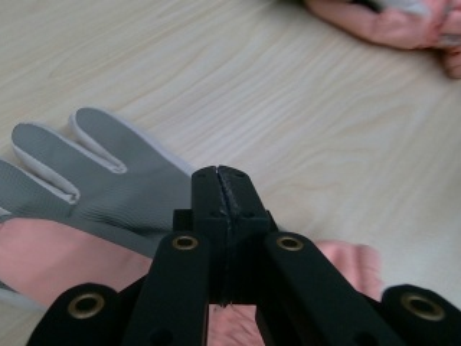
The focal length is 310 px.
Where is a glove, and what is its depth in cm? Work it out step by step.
Pixel: (82, 209)
Opposite edges: (14, 302), (111, 115)
Size in pixels = sqrt((111 - 14)^2 + (302 - 115)^2) = 211 px
True size ≈ 10.9 cm
Depth = focal length * true size / size in pixels = 310 * 10.9 / 211 = 16.0 cm
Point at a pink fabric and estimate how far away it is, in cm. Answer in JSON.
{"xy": [45, 257], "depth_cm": 10.9}
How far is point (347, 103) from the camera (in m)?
0.23
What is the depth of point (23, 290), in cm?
11.1
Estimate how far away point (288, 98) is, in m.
0.23
